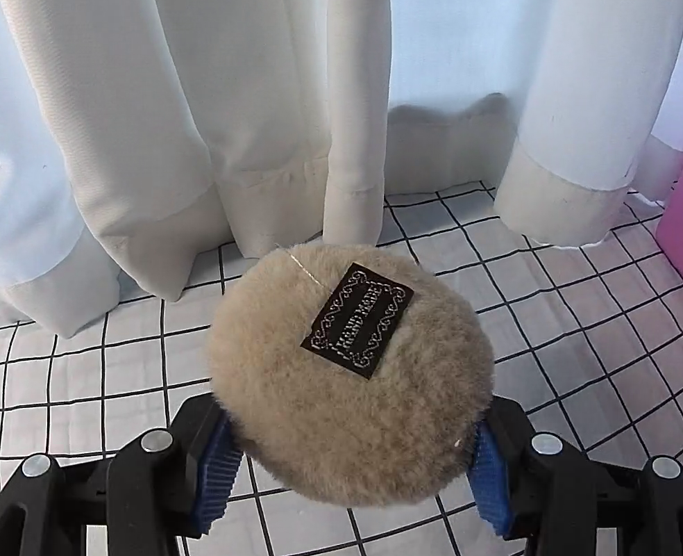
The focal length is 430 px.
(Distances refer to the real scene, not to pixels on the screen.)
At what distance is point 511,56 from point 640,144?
11.8cm

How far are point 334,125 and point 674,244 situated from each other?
31.4 centimetres

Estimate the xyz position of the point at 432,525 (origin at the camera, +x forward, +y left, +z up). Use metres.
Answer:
(0.201, -0.049, -0.135)

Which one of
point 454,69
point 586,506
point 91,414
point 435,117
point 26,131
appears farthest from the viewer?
point 435,117

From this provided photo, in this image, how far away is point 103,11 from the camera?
5.72 inches

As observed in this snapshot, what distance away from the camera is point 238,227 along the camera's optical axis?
298 mm

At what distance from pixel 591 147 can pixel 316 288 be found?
24.3cm

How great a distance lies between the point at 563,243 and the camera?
0.315m

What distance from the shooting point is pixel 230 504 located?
21.1 centimetres

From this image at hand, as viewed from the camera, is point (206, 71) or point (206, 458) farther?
point (206, 71)

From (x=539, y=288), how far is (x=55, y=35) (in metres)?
0.339

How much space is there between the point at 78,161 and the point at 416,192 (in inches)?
10.59

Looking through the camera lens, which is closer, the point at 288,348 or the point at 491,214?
the point at 288,348

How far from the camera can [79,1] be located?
13.2cm

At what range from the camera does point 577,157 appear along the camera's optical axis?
251mm

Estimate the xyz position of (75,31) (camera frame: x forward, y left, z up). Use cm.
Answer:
(14.1, 12.2, 10.8)

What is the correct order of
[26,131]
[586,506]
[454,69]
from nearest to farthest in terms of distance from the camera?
[586,506] → [26,131] → [454,69]

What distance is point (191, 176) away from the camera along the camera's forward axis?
25.1 centimetres

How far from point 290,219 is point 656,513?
0.280m

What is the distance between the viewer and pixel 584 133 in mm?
236

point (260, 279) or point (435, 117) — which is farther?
point (435, 117)

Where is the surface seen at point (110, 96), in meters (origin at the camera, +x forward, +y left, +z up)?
(0.178, 0.118, 0.089)

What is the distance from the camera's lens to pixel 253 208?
0.285 m
